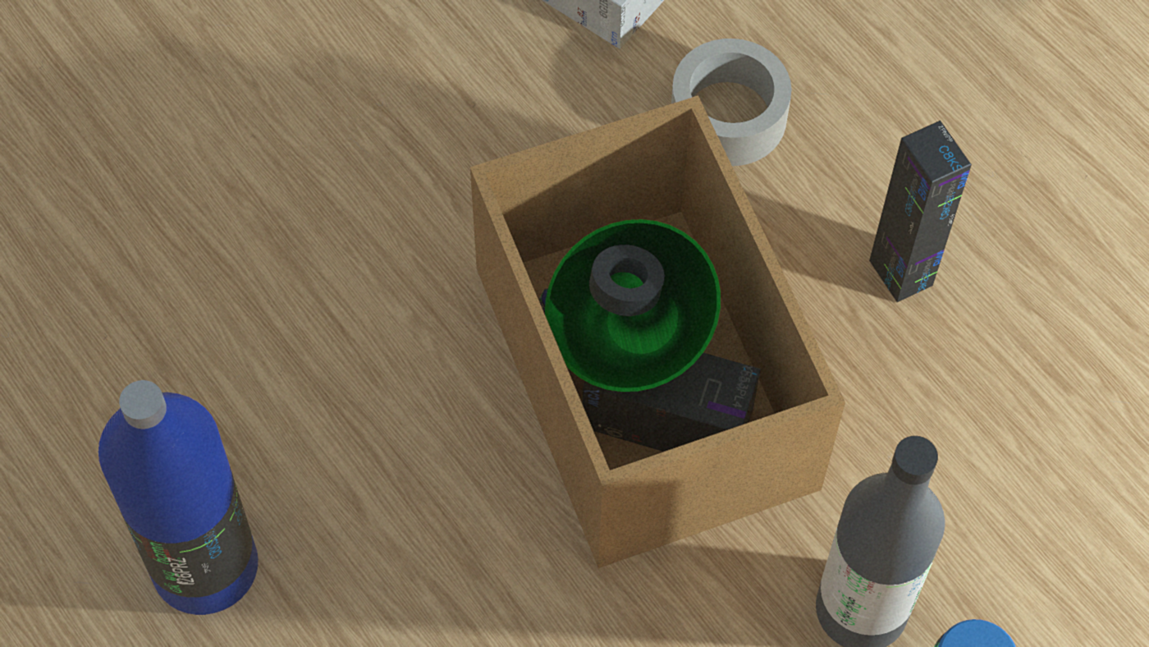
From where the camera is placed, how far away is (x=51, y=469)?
1829mm

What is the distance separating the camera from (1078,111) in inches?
78.88

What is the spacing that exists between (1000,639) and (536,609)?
37.4 centimetres

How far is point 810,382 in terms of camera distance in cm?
171.6

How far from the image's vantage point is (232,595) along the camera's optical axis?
1759mm

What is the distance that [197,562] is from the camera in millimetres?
1674

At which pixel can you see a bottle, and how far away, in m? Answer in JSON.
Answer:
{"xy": [179, 498], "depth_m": 1.568}

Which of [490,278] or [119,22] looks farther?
[119,22]

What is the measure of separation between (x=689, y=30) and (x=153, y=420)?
744 mm

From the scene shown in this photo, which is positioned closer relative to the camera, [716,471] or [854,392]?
[716,471]

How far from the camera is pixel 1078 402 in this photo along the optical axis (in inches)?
73.44

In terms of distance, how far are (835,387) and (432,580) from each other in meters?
0.370

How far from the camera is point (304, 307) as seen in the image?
190.2 cm

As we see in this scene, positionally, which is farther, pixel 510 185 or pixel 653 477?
pixel 510 185

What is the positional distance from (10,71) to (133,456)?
2.004 ft

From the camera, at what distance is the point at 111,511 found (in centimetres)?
181.1

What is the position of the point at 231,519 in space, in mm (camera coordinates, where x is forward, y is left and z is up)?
(1665, 262, -149)

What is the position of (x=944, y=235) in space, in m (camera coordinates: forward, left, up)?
(1.833, -0.311, 0.074)
